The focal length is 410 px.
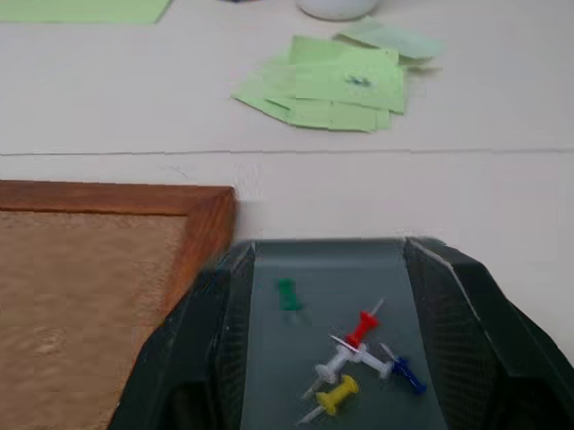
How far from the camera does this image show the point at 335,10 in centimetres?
35.4

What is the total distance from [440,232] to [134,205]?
150 mm

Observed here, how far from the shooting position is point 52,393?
0.137m

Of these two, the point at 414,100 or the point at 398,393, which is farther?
the point at 414,100

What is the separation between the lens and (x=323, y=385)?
146mm

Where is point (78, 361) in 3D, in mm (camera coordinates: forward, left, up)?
(145, 75, -53)

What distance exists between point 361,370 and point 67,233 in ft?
0.468

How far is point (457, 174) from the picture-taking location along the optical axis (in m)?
0.229

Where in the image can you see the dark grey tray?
[315, 263]

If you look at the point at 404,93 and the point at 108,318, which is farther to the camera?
the point at 404,93

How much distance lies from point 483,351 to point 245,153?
0.196 meters

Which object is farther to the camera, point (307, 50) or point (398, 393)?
point (307, 50)

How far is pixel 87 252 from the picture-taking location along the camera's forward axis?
6.96 inches

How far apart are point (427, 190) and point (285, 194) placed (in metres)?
0.078

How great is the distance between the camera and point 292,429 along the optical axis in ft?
0.442

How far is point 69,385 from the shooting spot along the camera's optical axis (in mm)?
139

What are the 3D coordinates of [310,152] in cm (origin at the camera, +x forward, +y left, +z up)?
(24.3, -1.4, 3.8)

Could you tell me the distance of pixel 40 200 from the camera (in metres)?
0.196
